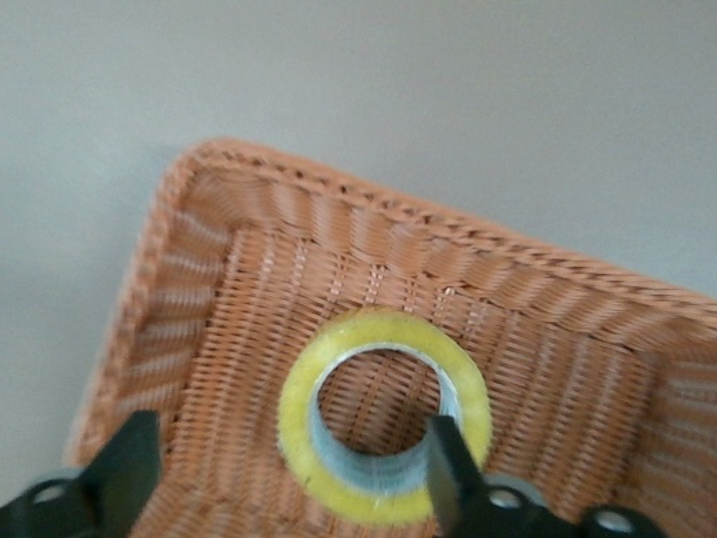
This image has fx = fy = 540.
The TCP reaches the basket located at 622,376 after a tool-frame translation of 19.4 cm to the right, 3.2 cm down and 16.2 cm forward.
